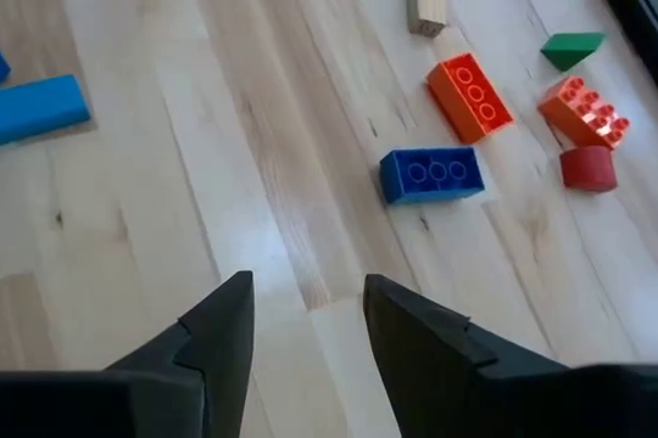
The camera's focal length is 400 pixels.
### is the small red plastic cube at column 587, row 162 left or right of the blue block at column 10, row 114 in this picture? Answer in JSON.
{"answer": "right"}

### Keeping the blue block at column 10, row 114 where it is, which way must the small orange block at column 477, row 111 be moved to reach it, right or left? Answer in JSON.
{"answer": "left"}

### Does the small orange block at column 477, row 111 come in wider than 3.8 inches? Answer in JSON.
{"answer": false}

